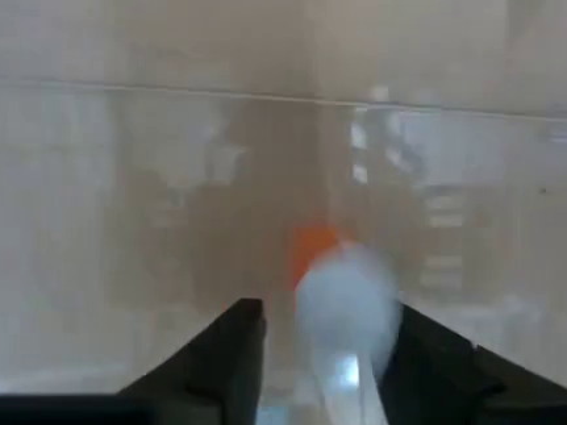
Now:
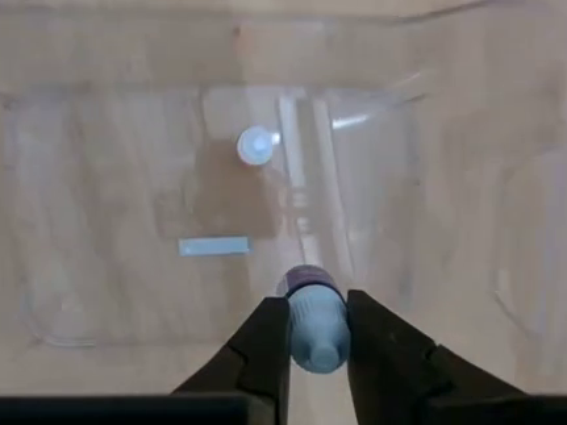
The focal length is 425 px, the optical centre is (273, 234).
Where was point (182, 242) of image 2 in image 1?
hidden
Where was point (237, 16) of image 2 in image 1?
out of view
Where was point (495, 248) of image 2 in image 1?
out of view
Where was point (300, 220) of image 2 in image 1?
hidden
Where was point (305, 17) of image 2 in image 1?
out of view
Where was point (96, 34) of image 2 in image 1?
out of view
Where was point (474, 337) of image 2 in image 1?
out of view
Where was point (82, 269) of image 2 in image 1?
out of view
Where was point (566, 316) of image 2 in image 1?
out of view
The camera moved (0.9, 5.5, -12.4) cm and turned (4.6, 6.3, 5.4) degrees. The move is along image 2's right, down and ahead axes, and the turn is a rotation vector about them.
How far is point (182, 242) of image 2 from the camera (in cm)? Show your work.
Match in image 1: hidden, so can't triangulate
Depth ≈ 24.6 cm
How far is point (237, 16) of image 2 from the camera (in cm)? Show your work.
Match in image 1: out of view, so can't triangulate
Depth ≈ 22.6 cm
